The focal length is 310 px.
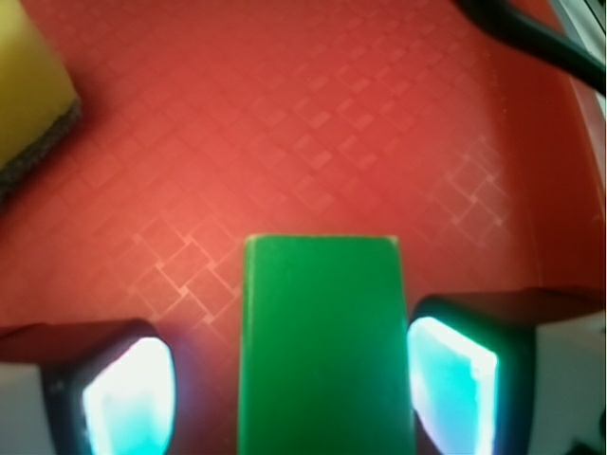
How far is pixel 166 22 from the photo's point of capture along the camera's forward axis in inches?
3.19

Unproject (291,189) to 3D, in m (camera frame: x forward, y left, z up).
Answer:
(0.073, -0.001, 0.010)

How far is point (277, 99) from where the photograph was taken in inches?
3.08

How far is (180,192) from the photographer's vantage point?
0.071 m

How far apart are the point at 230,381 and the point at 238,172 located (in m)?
0.046

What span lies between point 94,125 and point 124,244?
1.23 inches

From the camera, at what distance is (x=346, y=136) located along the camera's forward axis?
0.254 feet

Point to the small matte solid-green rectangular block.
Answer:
(327, 341)

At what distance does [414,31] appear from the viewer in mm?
87

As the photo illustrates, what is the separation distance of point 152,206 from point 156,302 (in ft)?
0.071

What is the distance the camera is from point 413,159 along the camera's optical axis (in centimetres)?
7.7

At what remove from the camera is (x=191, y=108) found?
2.99 inches

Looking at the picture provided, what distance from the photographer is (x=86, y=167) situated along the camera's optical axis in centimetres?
7.1

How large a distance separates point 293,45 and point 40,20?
0.241 ft

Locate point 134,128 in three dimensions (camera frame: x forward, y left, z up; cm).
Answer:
(7.4, 3.7, 2.5)
